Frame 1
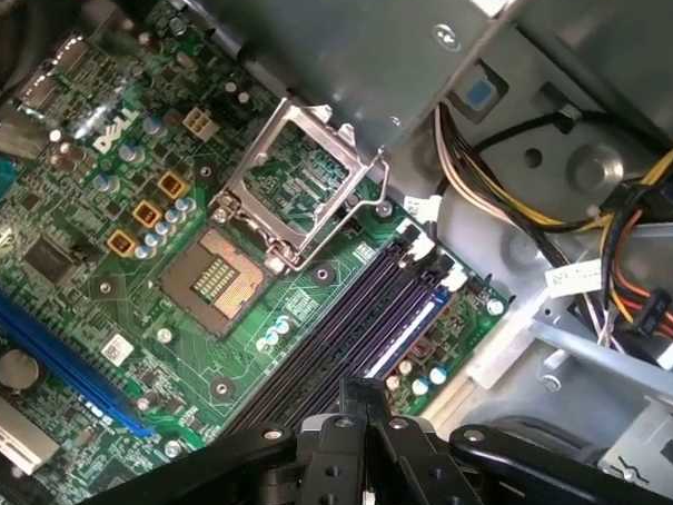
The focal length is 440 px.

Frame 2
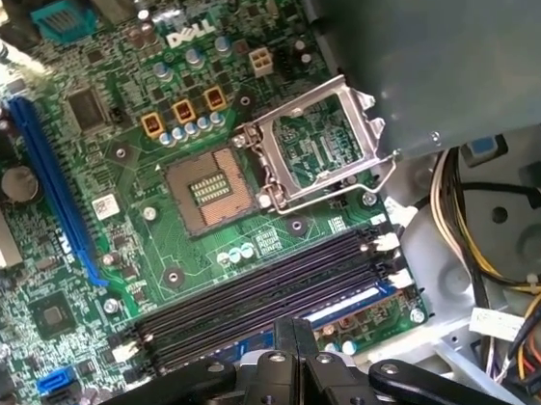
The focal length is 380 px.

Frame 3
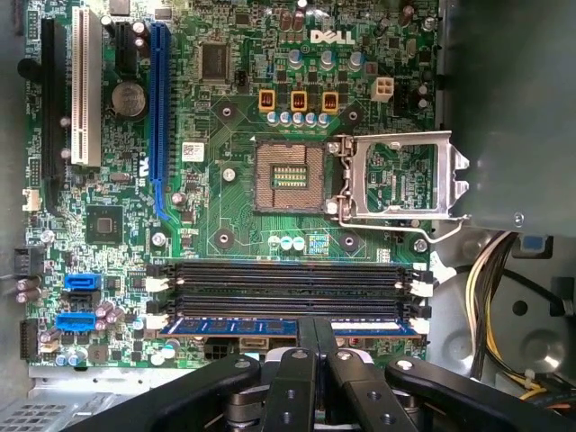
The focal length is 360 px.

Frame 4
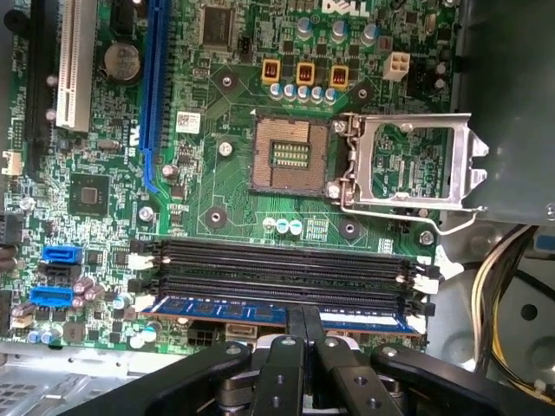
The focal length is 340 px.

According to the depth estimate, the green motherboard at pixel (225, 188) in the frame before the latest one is 21.2cm from the camera.
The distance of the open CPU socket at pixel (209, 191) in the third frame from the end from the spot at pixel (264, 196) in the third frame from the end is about 3.1cm.
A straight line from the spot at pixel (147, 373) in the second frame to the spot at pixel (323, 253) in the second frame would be 11.4cm long.
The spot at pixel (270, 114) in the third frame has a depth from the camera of 20.4cm.
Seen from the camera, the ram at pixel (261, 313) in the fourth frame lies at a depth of 17.7cm.
